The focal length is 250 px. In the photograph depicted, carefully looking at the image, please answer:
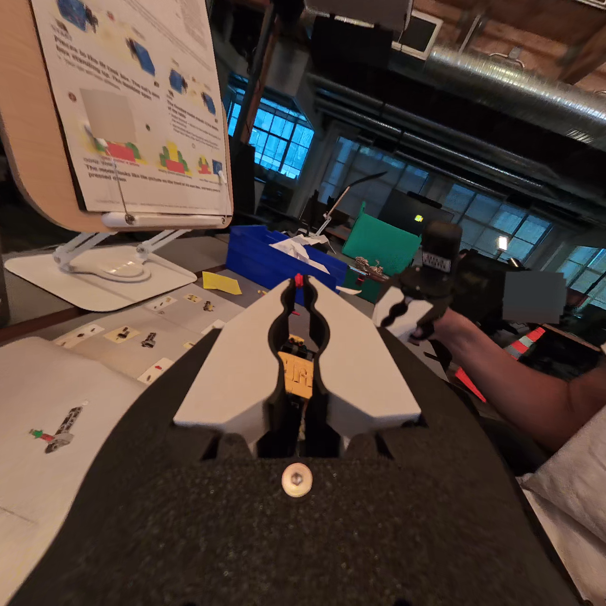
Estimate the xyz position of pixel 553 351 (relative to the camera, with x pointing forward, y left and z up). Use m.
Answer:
(3.031, -2.982, -0.574)

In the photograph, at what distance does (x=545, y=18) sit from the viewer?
2645mm

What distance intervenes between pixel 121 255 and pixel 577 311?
553.6 cm

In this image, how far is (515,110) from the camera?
2849 millimetres

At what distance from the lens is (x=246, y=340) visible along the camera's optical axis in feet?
0.29

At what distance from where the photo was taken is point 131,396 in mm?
229

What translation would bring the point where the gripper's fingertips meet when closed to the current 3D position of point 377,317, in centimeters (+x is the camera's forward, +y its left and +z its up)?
(18.4, -9.8, -3.4)

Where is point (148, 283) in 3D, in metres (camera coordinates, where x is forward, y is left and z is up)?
(0.436, 0.265, 0.034)

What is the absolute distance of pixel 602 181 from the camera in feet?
13.33

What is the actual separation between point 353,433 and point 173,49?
513 millimetres

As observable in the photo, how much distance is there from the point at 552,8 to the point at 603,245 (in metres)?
4.52

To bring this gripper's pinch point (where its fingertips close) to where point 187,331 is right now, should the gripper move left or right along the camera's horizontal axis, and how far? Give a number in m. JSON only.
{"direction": "left", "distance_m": 0.166}

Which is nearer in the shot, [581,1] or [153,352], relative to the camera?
[153,352]

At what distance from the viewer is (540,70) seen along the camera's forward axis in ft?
9.76

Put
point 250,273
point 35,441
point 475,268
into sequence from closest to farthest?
point 35,441
point 250,273
point 475,268

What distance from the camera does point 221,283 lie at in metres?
0.55

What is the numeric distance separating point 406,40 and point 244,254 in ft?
11.67

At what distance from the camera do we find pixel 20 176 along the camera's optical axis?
0.21 meters

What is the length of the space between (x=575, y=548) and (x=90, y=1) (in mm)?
766

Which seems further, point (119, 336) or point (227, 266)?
point (227, 266)

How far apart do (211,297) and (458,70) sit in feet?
12.46

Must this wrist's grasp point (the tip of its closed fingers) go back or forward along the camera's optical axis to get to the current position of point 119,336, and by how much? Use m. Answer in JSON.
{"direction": "forward", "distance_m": 0.149}

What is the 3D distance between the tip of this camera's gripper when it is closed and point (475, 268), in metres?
1.52

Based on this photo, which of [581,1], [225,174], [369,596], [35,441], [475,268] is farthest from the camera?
[581,1]

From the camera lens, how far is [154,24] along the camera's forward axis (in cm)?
32.0

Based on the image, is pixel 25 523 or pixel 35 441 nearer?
pixel 25 523

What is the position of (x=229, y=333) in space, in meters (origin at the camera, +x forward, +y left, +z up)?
(0.092, 0.026, -0.011)
